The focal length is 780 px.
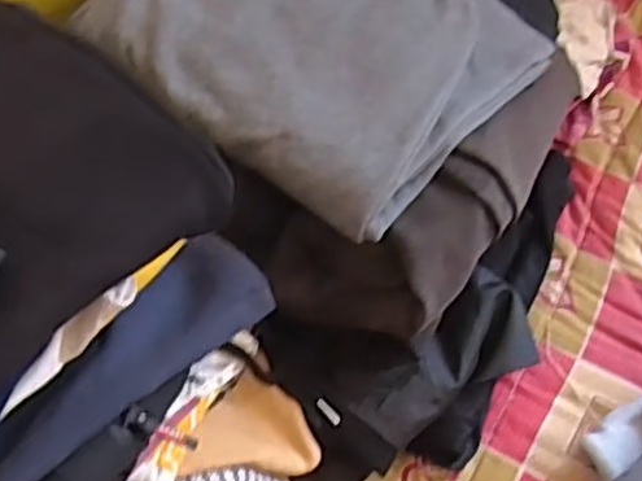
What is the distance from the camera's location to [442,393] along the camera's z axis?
1.816 ft

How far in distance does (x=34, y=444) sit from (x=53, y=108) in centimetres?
14.6

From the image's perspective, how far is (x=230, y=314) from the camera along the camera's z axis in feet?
1.348

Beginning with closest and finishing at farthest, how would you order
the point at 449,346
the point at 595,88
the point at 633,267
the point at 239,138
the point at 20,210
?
the point at 20,210
the point at 239,138
the point at 449,346
the point at 633,267
the point at 595,88

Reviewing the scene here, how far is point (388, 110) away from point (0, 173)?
0.772ft

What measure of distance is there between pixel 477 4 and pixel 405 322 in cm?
22.6

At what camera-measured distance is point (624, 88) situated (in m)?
0.781

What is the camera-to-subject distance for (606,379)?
0.612m

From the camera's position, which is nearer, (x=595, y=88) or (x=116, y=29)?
(x=116, y=29)

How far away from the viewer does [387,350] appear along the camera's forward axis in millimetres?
574

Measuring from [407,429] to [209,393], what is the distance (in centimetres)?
14.7

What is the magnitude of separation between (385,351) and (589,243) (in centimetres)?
24.0

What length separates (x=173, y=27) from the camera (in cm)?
50.1

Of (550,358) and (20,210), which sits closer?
(20,210)

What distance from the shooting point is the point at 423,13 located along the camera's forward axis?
20.19 inches

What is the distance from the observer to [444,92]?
1.613 feet

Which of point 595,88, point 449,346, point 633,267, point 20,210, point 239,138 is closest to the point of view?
point 20,210

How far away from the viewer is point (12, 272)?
311mm

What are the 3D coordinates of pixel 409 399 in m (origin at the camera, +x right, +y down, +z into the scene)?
(0.063, 0.111, 0.551)

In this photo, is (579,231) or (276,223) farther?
(579,231)

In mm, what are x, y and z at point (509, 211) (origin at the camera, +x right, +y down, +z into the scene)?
(128, -19, 519)

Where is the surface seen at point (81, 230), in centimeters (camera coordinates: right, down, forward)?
(-9.3, -0.5, 32.2)

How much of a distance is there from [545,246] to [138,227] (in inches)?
15.74
